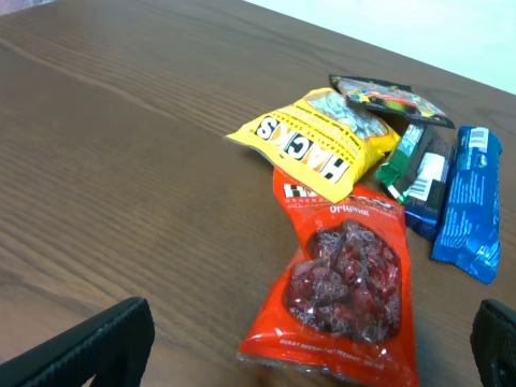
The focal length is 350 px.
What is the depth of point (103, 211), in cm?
26.3
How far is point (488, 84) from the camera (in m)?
0.569
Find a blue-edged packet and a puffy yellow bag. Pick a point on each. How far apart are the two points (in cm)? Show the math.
Blue-edged packet: pixel (466, 245), depth ≈ 27.5 cm
Puffy yellow bag: pixel (323, 139), depth ≈ 28.9 cm
Offset across the image ≈ 14.2 cm
Depth offset = 28.9 − 27.5 = 1.4 cm
Straight-line distance = √(offset across the image² + depth offset²) = √(14.2² + 1.4²) = 14.3 cm
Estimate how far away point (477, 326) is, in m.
0.093
